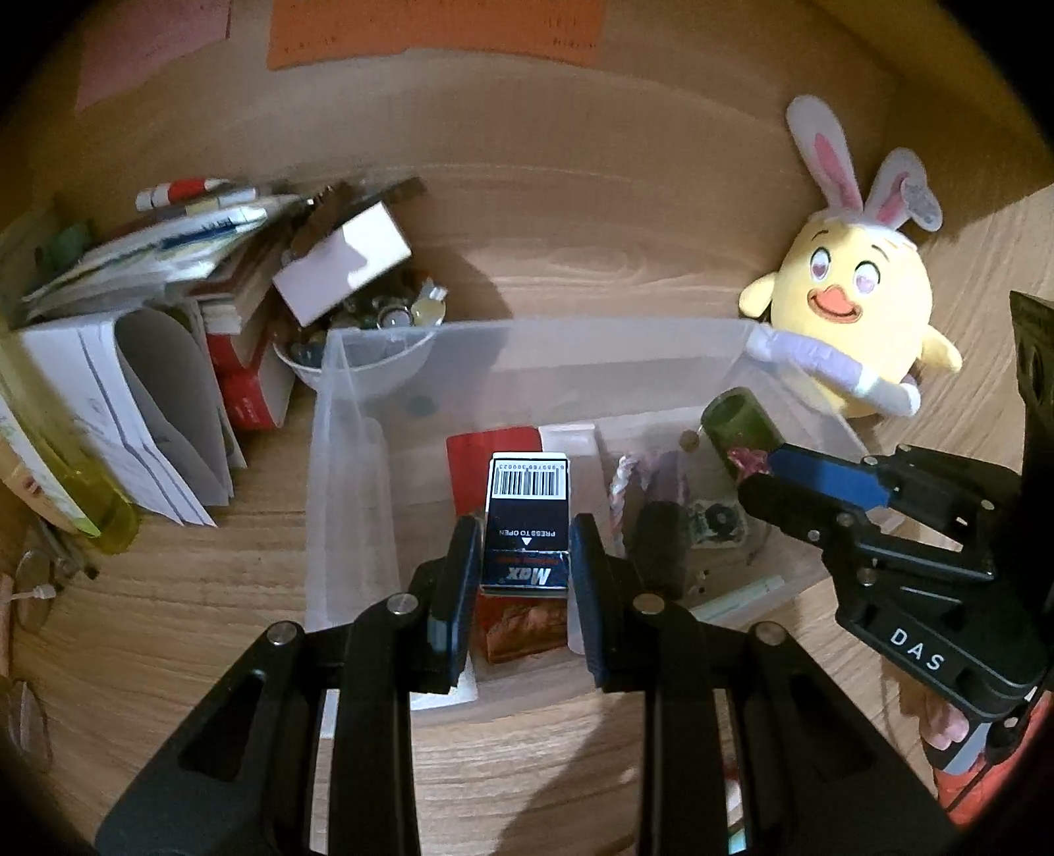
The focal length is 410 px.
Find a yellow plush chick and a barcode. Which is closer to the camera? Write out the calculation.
Yellow plush chick: at (850, 286), depth: about 21.7 cm
Barcode: at (518, 479), depth: about 13.5 cm
Compare the depths: 13.5 < 21.7
Answer: barcode
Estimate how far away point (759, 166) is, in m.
0.24
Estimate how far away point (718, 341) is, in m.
0.23
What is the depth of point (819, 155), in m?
0.21
